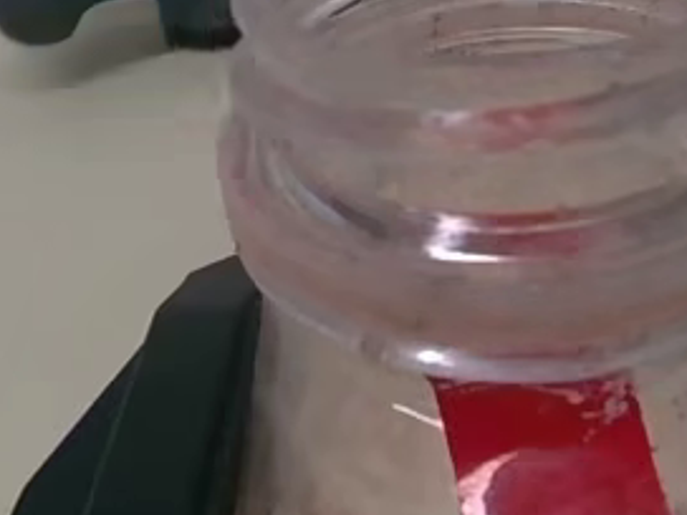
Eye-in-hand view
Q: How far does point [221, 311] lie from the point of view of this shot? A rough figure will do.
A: Approximately 76 mm.
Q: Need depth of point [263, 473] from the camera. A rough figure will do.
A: Maybe 69 mm.
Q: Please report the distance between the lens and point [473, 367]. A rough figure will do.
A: About 66 mm from the camera.
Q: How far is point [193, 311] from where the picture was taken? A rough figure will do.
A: Close to 77 mm.
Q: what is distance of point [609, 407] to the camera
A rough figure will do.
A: Depth: 65 mm.
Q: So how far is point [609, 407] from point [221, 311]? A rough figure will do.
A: That's roughly 29 mm.
